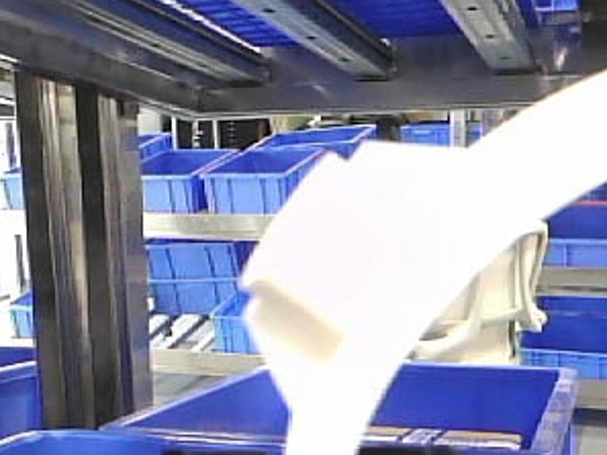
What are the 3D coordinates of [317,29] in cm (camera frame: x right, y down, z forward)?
(1.2, -16.1, 82.3)

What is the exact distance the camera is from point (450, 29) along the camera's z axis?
927 mm

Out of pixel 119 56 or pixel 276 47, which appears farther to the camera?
pixel 276 47

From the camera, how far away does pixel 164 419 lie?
2.932ft

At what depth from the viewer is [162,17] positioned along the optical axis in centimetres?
83.9

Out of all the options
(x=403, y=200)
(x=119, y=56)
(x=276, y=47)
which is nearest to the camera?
(x=403, y=200)

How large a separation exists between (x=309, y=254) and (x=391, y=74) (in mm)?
875

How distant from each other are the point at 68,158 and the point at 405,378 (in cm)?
47.5

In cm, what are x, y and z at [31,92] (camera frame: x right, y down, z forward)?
(-24.9, -12.4, 93.0)

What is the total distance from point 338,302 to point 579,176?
2.6 centimetres

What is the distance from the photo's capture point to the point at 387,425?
1184mm

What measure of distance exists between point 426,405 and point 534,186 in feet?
3.65

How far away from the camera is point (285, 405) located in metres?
1.16

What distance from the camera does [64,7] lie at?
773 millimetres

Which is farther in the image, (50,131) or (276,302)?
(50,131)

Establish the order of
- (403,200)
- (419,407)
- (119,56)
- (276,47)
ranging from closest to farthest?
(403,200) < (119,56) < (276,47) < (419,407)

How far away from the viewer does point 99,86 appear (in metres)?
0.90

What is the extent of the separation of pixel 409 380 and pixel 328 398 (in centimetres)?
110.2

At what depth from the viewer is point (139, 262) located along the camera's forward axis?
1024 millimetres

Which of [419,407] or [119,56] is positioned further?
[419,407]

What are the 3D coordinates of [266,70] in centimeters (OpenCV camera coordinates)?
(-3.6, -15.4, 98.9)

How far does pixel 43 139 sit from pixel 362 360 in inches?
34.59

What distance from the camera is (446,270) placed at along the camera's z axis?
0.10 metres
